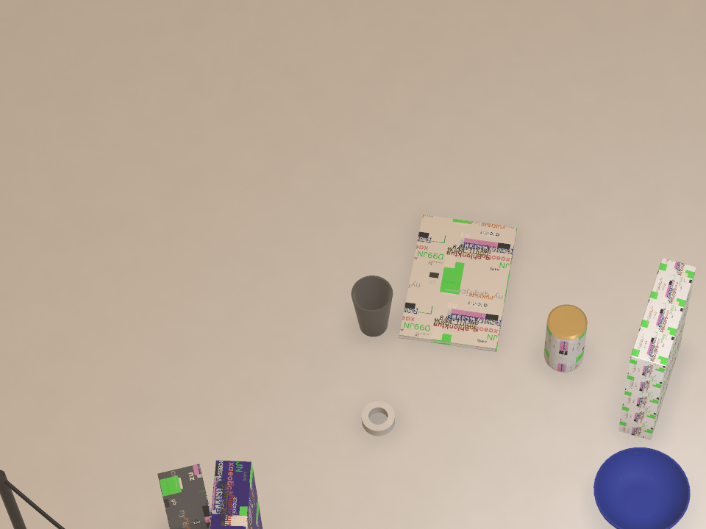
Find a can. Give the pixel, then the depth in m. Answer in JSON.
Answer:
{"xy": [565, 338], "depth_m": 3.609}

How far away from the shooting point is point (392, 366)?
372.8cm

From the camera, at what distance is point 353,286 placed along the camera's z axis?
3686 mm

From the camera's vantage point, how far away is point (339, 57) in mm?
4054

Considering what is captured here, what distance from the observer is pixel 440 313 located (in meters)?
3.76

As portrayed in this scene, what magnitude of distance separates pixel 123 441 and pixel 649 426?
0.86 meters

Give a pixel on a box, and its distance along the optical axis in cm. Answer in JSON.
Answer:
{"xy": [656, 348], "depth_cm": 343.2}

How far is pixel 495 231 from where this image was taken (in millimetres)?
3844

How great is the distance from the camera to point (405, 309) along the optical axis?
377.0 cm

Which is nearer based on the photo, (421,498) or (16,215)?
(421,498)

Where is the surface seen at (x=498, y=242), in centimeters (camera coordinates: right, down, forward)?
(25.1, -3.9, 383.2)

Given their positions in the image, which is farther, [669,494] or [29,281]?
[29,281]

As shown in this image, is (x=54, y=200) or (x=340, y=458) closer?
(x=340, y=458)

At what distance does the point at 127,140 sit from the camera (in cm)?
397.5

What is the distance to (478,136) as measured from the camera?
3957mm

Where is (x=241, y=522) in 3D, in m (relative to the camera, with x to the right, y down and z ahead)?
(-0.165, 0.384, 3.288)

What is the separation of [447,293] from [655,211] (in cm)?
40.2

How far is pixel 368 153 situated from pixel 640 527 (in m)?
0.85

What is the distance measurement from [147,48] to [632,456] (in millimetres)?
1194
